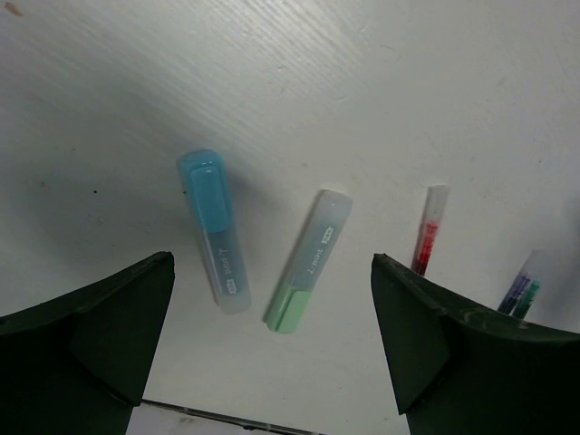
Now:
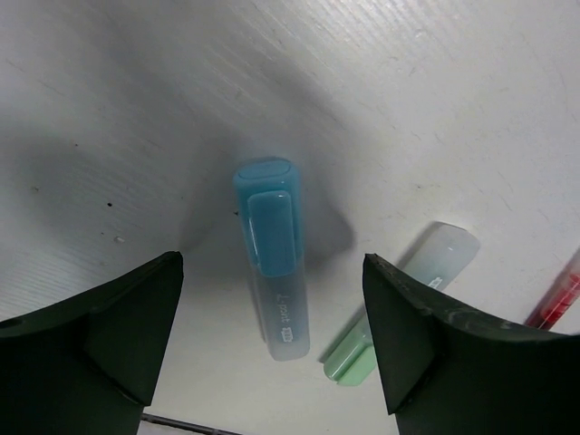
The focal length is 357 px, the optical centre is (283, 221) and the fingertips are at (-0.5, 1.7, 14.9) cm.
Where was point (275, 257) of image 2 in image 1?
[213, 215]
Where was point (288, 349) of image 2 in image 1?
[234, 301]
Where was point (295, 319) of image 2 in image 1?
[236, 271]
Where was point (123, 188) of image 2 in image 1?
[104, 178]
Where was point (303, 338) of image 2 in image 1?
[244, 289]
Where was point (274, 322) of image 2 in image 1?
[219, 275]
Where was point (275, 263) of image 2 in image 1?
[214, 220]
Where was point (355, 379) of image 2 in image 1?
[290, 326]
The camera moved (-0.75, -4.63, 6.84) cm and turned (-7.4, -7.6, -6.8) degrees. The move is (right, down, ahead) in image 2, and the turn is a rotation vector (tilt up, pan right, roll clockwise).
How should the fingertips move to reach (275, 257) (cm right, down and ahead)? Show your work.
Match in image 1: (213, 215)
Lens distortion: small
Without the rotation = (213, 215) rotated by (7.4, 7.6, 6.8) degrees = (265, 164)
Disparity in y = 164 - 257 = -93 px
Pixels from centre = 164 - 221 = -57 px
Depth = (focal length · move down - pixels from centre · move ahead) / disparity = (357 · (-4.63) - (-57) · 6.84) / (-93) = (-1652.91 - (-389.88)) / (-93) = -1263.03 / (-93) = 13.6 cm
Right of the camera = (x - centre x) · depth / focal length = (275 - 283) · 13.6 / 357 = -0.3 cm
Down from the camera = (y - centre y) · depth / focal length = (257 - 221) · 13.6 / 357 = 1.4 cm
Offset = (right, down, depth) - fingertips = (-0.3, 1.4, 13.6) - (-0.5, 1.7, 14.9) = (0.2, -0.3, -1.3) cm
Between the fingers? maybe
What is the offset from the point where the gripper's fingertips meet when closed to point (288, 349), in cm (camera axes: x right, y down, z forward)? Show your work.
Match in image 1: (234, 301)
Lens distortion: small
Without the rotation = (234, 301) rotated by (7.4, 7.6, 6.8) degrees = (276, 250)
Disparity in y = 250 - 349 = -99 px
Pixels from centre = 250 - 221 = 29 px
Depth = (focal length · move down - pixels from centre · move ahead) / disparity = (357 · (-4.63) - 29 · 6.84) / (-99) = (-1652.91 - 198.36) / (-99) = -1851.27 / (-99) = 18.7 cm
Right of the camera = (x - centre x) · depth / focal length = (288 - 283) · 18.7 / 357 = 0.3 cm
Down from the camera = (y - centre y) · depth / focal length = (349 - 221) · 18.7 / 357 = 6.7 cm
Offset = (right, down, depth) - fingertips = (0.3, 6.7, 18.7) - (-0.5, 1.7, 14.9) = (0.8, 5.0, 3.8) cm
Between the fingers? no
